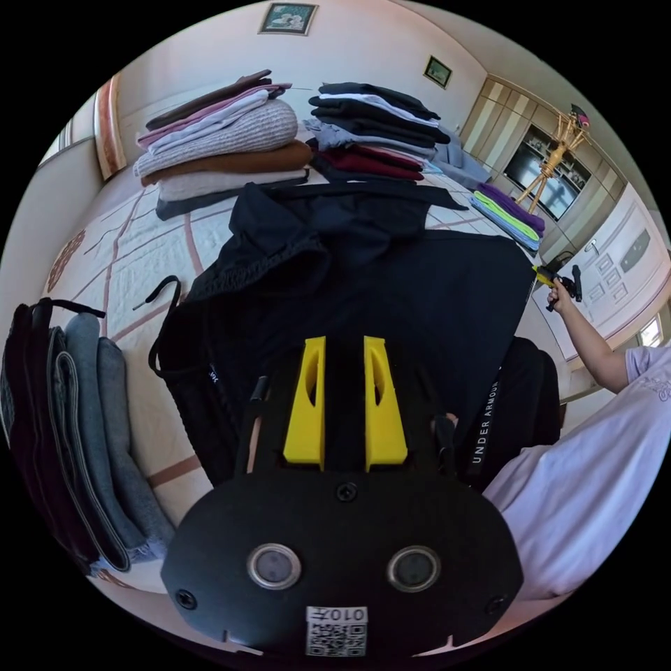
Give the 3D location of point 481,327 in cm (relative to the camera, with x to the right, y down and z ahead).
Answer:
(28.2, -2.9, 32.2)

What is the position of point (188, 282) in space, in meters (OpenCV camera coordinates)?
(-0.254, -0.101, 0.267)

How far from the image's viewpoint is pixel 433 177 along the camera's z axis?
0.85m

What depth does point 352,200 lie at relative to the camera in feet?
1.41

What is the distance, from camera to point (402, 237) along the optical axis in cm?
35.2

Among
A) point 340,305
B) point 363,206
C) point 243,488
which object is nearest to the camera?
point 243,488

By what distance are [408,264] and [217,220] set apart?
425 millimetres

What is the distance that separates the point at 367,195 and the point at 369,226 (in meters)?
0.28

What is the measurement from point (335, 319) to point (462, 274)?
329 millimetres

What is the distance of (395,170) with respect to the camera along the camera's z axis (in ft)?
1.75

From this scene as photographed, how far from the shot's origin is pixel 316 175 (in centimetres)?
52.4

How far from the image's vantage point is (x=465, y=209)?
26.48 inches

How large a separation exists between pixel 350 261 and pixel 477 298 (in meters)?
0.28

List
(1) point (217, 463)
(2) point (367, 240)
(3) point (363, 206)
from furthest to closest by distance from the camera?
(3) point (363, 206)
(2) point (367, 240)
(1) point (217, 463)

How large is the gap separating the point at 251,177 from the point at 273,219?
0.28m

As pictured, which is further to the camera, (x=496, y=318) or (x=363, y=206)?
(x=363, y=206)

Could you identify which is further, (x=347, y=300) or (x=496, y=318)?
(x=496, y=318)

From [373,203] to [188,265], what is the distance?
473mm

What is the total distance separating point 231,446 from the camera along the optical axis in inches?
6.05

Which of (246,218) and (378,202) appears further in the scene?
(378,202)

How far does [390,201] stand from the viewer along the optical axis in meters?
0.48

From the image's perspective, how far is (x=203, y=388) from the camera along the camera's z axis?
0.17 metres

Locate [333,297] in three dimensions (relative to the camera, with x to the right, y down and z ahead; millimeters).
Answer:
(-5, -59, 251)
